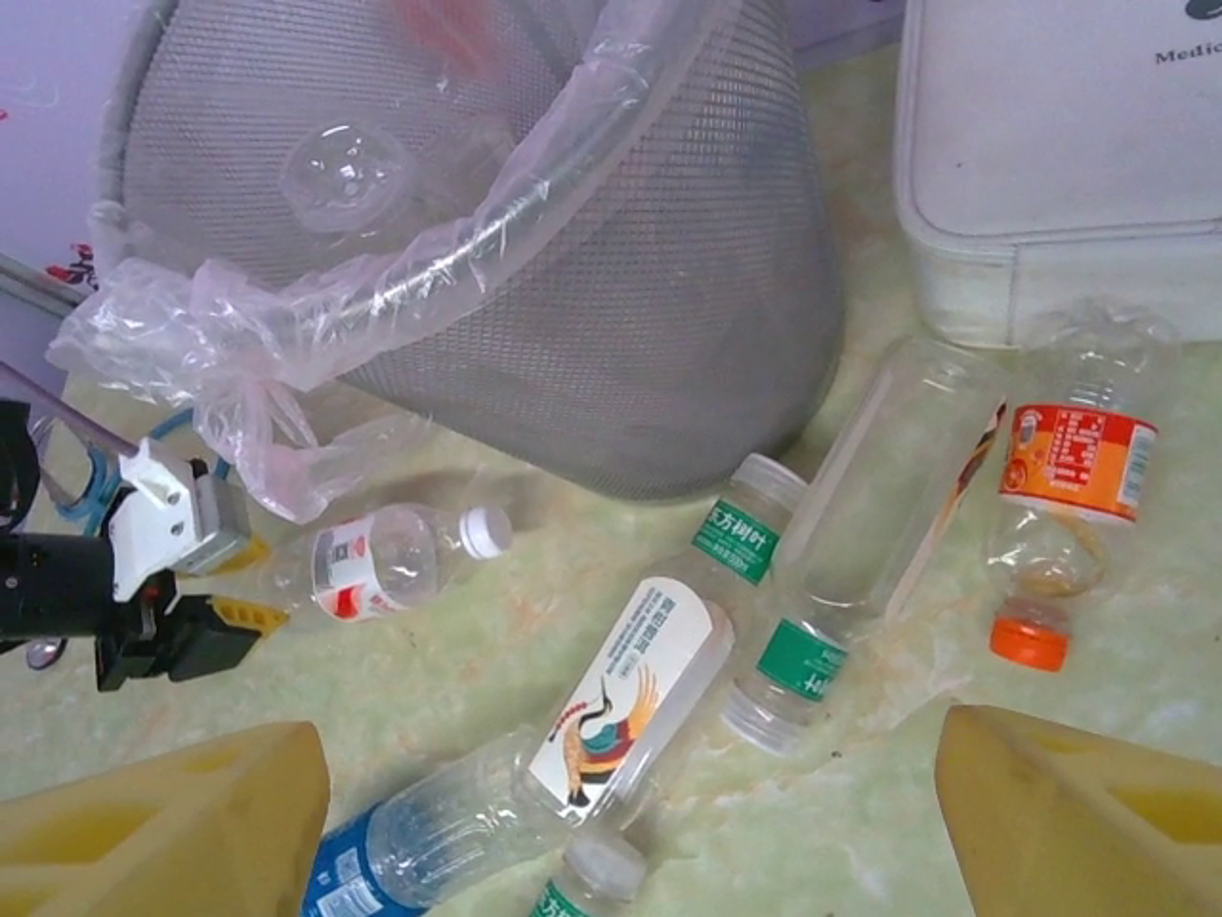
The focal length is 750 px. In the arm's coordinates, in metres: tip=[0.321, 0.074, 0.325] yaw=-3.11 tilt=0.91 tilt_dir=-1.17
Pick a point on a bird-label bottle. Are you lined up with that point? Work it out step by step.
Bird-label bottle: at (623, 707)
Where the gripper would land if lowered straight down: (907, 760)
Error right in the picture ≈ -0.117 m
Error up in the picture ≈ 0.026 m
Picture right, in the arm's axes = (cos(yaw), sin(yaw)) = (cos(-3.11), sin(-3.11)) = (-1.000, -0.032)
Picture up, in the arm's axes = (-sin(yaw), cos(yaw)) = (0.032, -1.000)
Move = error right · picture right + error up · picture up = -0.117 · (-1.000, -0.032) + 0.026 · (0.032, -1.000) = (0.118, -0.022) m
Goal = tip + move = (0.321, 0.074) + (0.118, -0.022) = (0.439, 0.052) m
Distance to move = √(0.118² + (-0.022)²) = 0.120 m
Lined up (within 0.02 m)? 0.120 ≥ 0.02, so no
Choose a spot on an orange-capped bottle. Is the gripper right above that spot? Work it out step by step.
Orange-capped bottle: at (1068, 480)
Where the gripper would land if lowered straight down: (907, 760)
Error right in the picture ≈ 0.087 m
Error up in the picture ≈ 0.105 m
Picture right, in the arm's axes = (cos(yaw), sin(yaw)) = (cos(-3.11), sin(-3.11)) = (-1.000, -0.032)
Picture up, in the arm's axes = (-sin(yaw), cos(yaw)) = (0.032, -1.000)
Move = error right · picture right + error up · picture up = 0.087 · (-1.000, -0.032) + 0.105 · (0.032, -1.000) = (-0.084, -0.108) m
Goal = tip + move = (0.321, 0.074) + (-0.084, -0.108) = (0.237, -0.034) m
Distance to move = √((-0.084)² + (-0.108)²) = 0.137 m
Lined up (within 0.02 m)? 0.137 ≥ 0.02, so no
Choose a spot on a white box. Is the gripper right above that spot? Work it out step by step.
White box: at (1060, 172)
Where the gripper would land if lowered straight down: (907, 760)
Error right in the picture ≈ 0.111 m
Error up in the picture ≈ 0.230 m
Picture right, in the arm's axes = (cos(yaw), sin(yaw)) = (cos(-3.11), sin(-3.11)) = (-1.000, -0.032)
Picture up, in the arm's axes = (-sin(yaw), cos(yaw)) = (0.032, -1.000)
Move = error right · picture right + error up · picture up = 0.111 · (-1.000, -0.032) + 0.230 · (0.032, -1.000) = (-0.104, -0.234) m
Goal = tip + move = (0.321, 0.074) + (-0.104, -0.234) = (0.217, -0.160) m
Distance to move = √((-0.104)² + (-0.234)²) = 0.256 m
Lined up (within 0.02 m)? 0.256 ≥ 0.02, so no
